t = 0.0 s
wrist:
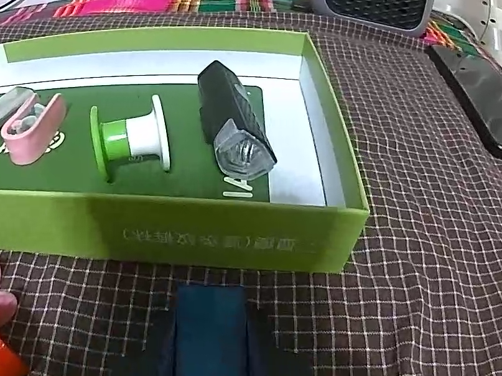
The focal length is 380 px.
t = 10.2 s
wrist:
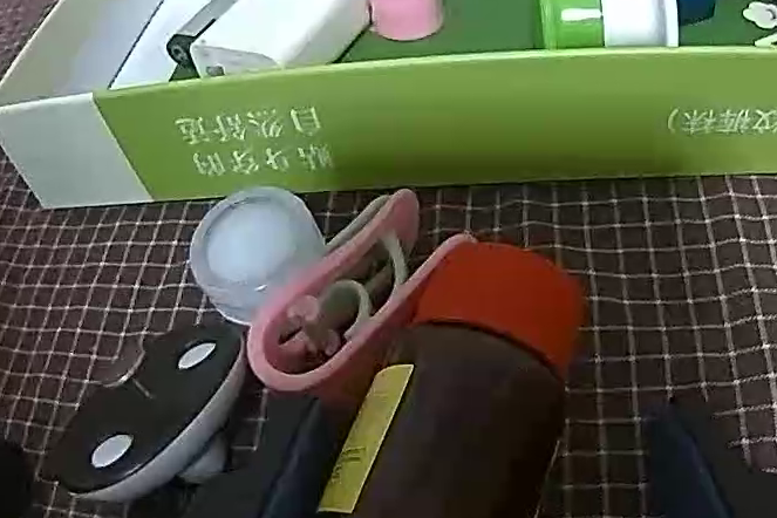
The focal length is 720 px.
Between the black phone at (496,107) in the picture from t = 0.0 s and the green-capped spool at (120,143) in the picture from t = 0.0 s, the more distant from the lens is the black phone.
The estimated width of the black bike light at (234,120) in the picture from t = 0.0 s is 24 millimetres.
